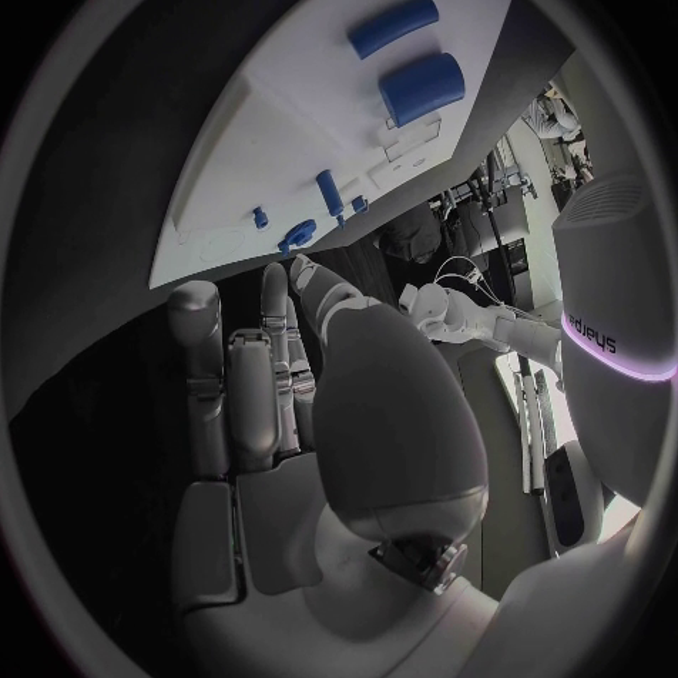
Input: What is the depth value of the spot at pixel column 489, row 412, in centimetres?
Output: 170.8
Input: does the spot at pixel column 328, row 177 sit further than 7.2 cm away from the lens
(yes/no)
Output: Yes
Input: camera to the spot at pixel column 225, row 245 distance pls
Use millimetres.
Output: 209
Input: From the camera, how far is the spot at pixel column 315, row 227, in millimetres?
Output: 314
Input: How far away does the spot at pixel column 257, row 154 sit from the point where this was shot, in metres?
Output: 0.107
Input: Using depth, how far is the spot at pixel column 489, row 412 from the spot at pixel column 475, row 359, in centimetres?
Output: 78.3
